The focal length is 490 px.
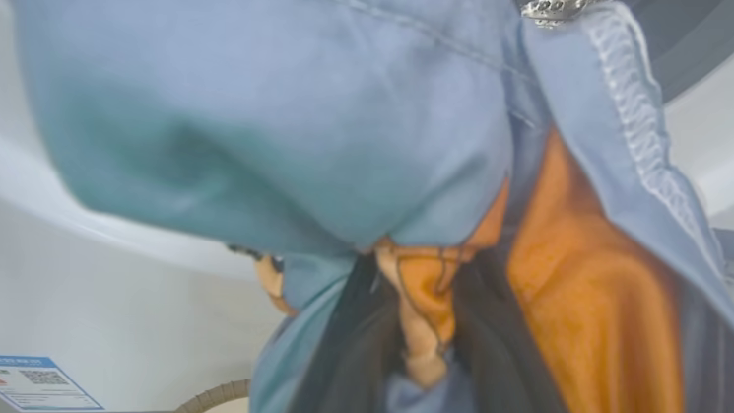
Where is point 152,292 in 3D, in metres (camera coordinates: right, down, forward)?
(-0.123, 0.049, 0.308)

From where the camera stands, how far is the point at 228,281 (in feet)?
0.985

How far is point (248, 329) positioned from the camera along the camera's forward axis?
34.5 cm

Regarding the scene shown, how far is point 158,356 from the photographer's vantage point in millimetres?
372

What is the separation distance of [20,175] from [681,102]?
0.320m

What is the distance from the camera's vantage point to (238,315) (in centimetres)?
33.1

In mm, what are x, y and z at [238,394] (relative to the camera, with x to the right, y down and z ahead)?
(-83, 124, 353)

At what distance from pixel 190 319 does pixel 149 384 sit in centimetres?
10.9

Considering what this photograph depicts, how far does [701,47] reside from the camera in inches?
7.54

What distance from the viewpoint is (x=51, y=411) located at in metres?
0.448

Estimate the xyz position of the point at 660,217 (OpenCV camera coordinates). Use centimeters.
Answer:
(4.9, 0.2, 7.6)

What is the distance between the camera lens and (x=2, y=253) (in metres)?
0.277

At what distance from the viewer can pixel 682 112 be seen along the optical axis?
0.732 ft

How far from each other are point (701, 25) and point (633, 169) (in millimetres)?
165

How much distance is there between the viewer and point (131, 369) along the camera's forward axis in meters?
0.387

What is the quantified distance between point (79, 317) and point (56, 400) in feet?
0.474
